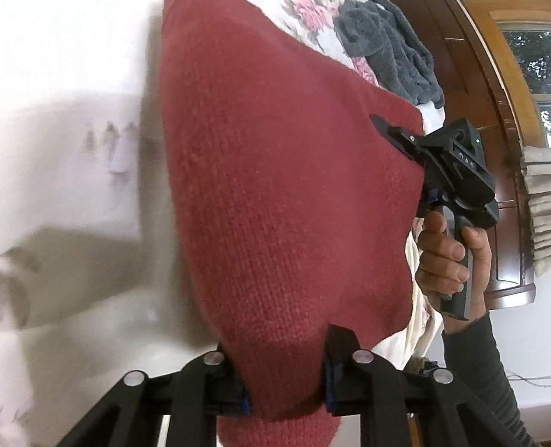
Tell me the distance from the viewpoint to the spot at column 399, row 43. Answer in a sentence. The distance between the camera and the spot at column 399, row 43 comes out to 23.7 inches.
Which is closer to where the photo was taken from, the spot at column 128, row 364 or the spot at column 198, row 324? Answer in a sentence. Of the spot at column 128, row 364 and the spot at column 198, row 324, the shallower in depth is the spot at column 128, row 364.
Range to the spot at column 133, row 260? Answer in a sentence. From where the picture was taken, the spot at column 133, row 260 is about 5.2 inches away.
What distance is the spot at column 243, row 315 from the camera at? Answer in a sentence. The distance from the camera to the spot at column 243, row 315 is 3.2 inches.
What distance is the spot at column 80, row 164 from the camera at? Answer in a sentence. The spot at column 80, row 164 sits 4.5 inches from the camera.
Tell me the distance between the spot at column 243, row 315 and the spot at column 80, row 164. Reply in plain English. Straight-line distance, the spot at column 243, row 315 to the spot at column 80, row 164: 4.7 inches.
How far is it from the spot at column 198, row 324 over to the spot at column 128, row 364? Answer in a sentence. The distance of the spot at column 198, row 324 from the spot at column 128, row 364 is about 2.2 inches.
